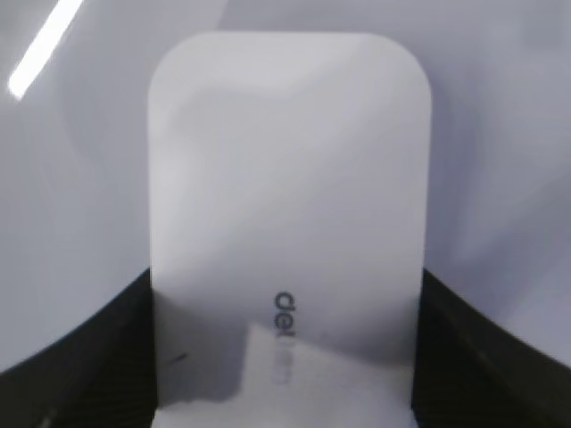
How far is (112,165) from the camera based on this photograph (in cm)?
13.1

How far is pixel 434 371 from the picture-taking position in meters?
0.092

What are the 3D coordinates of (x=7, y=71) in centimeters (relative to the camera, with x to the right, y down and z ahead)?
(-8.0, -3.6, 12.6)

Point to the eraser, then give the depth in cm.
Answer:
(285, 178), 9.2 cm

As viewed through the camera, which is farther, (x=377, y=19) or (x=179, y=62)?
(x=377, y=19)

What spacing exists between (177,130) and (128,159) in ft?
0.151

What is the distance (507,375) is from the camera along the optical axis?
0.069 meters

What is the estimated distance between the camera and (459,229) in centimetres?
12.8

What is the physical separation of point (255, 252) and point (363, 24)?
6.8 cm

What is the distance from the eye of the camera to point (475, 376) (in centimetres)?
7.4

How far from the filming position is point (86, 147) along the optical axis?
0.427 ft

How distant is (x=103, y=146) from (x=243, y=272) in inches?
2.56

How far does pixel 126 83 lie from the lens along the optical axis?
125 mm

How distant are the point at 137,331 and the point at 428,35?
3.99 inches

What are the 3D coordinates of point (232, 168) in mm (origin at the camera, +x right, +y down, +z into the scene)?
(-12, -6, 91)

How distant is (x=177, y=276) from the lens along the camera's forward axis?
9.5 cm
